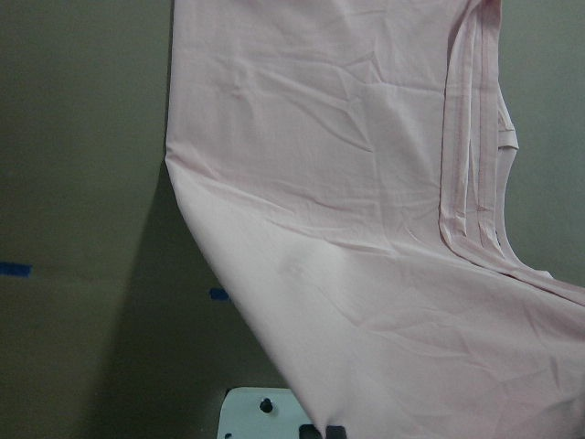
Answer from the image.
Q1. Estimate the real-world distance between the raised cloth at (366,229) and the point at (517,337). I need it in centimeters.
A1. 17.8 centimeters

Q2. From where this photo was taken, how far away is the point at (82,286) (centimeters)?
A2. 35.3 centimeters

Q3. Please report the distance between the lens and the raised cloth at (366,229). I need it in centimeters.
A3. 40.7 centimeters

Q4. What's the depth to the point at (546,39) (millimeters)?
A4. 461 millimeters

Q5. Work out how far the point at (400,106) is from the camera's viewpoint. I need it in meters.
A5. 0.419 meters

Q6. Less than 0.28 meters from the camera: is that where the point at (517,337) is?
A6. Nope

